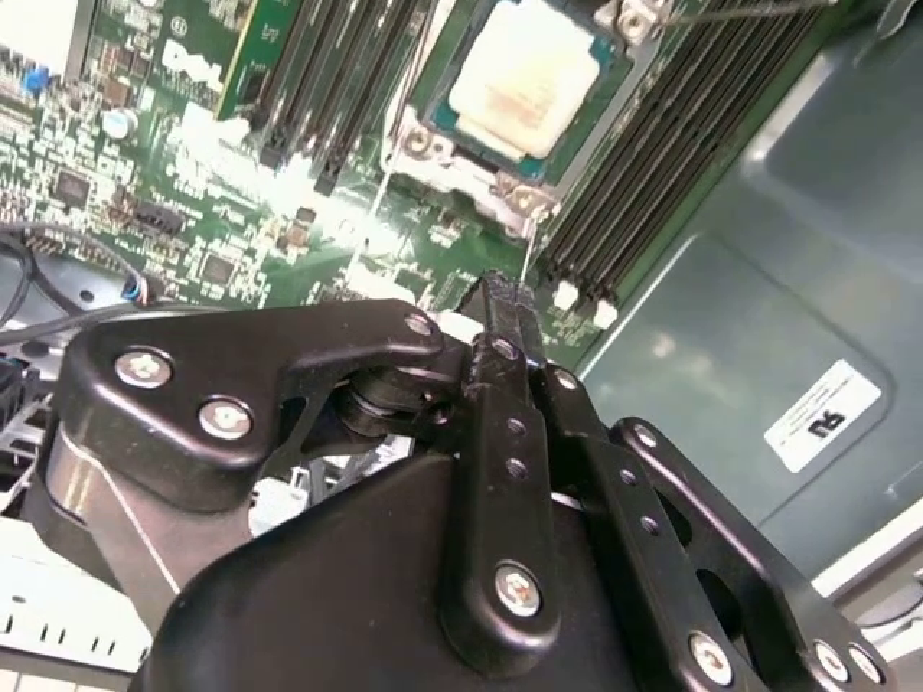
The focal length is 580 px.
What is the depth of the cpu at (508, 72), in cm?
20.3
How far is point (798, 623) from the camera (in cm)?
8.4
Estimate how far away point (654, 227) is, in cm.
23.6
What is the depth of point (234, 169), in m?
0.215
